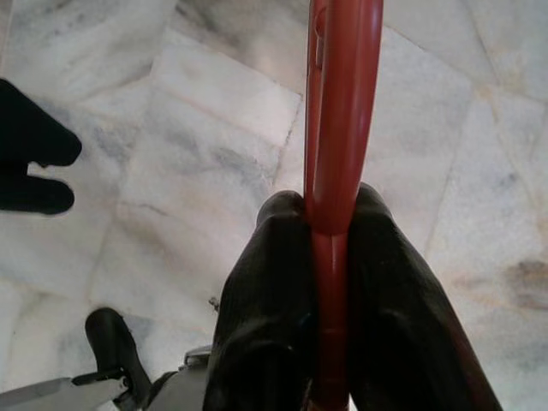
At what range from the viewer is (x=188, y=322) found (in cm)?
64.7

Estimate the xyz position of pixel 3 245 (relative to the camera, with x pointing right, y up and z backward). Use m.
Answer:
(-0.524, -0.084, -0.665)

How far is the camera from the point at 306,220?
7.1 cm

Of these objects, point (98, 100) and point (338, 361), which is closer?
point (338, 361)

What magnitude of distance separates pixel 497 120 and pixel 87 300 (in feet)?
2.887

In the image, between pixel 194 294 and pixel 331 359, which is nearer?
pixel 331 359

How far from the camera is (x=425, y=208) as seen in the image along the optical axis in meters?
0.680

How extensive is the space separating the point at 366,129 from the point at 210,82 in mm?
688

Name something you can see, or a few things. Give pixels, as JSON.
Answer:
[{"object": "red hanger", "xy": [338, 129]}]

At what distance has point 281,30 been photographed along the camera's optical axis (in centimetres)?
70.5

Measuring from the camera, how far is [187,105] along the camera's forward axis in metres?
0.691

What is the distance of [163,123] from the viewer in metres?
0.687

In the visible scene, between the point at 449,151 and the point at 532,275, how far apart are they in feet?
0.932

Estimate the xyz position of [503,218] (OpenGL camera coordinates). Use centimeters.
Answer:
(44.9, -3.4, -67.9)

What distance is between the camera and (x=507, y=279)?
666 millimetres

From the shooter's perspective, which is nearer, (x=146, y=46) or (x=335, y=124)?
(x=335, y=124)

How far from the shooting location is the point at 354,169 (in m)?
0.063

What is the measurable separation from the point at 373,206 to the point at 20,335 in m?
0.803
